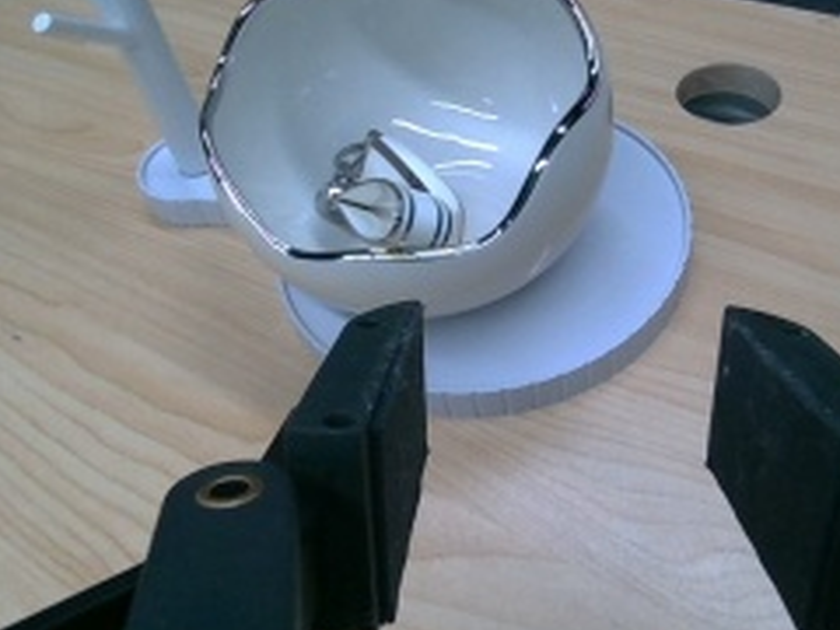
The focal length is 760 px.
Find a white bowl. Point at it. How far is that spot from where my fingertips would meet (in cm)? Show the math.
Where the fingertips would meet: at (569, 383), depth ≈ 11.2 cm
White bowl: at (421, 43), depth ≈ 29.9 cm
Forward = object depth - fingertip depth = 29.9 - 11.2 = 18.7 cm
Right of the fingertips ≈ -4.3 cm
Down from the fingertips ≈ -12.3 cm
Distance = sqrt(forward^2 + right^2 + down^2) = sqrt(18.7^2 + (-4.3)^2 + (-12.3)^2) = 22.8 cm
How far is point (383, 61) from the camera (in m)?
0.31
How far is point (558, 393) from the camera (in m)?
0.27
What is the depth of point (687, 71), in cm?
38.6
